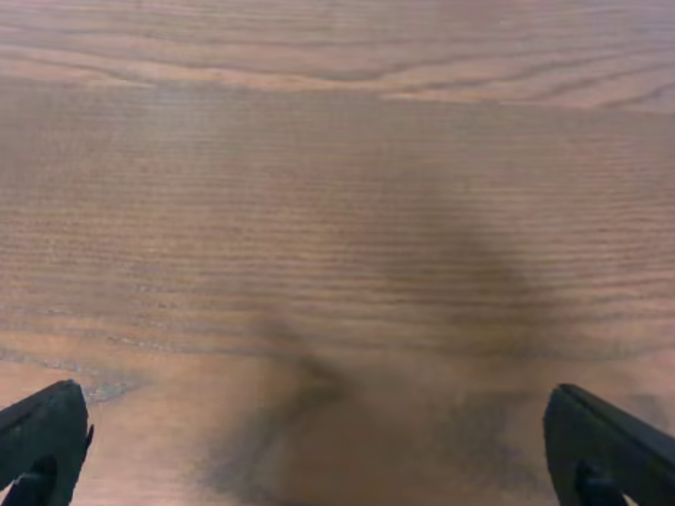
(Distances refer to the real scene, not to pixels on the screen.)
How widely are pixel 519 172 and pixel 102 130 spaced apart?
0.237 m

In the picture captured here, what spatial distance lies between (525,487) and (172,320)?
15.7 centimetres

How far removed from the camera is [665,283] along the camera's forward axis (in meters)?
0.241

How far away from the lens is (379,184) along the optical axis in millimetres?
257

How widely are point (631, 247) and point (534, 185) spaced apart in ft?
0.187

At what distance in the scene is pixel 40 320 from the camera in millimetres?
198

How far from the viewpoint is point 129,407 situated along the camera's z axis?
18.3 centimetres

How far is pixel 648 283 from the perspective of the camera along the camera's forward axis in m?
0.240

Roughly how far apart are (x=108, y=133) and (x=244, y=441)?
18.5cm

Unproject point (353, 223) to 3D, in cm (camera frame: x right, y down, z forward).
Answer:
(0.8, -1.5, 24.2)

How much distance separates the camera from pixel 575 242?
0.249 meters

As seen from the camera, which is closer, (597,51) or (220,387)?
(220,387)

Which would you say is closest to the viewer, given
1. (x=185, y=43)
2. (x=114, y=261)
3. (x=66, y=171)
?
(x=114, y=261)

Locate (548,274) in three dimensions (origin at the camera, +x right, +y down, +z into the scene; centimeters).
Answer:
(10.3, 1.1, 23.7)

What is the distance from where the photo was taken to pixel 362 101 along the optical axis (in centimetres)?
29.1

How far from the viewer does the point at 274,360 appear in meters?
0.200

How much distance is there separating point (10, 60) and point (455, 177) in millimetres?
282

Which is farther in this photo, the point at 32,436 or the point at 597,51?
the point at 597,51

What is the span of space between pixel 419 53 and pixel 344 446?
0.839 feet

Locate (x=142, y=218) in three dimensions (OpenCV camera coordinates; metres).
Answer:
(-0.098, -0.018, 0.231)

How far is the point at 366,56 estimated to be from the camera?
0.314 metres

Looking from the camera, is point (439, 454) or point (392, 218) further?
point (392, 218)

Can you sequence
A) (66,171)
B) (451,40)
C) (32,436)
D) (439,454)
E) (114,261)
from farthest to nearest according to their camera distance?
1. (451,40)
2. (66,171)
3. (114,261)
4. (439,454)
5. (32,436)
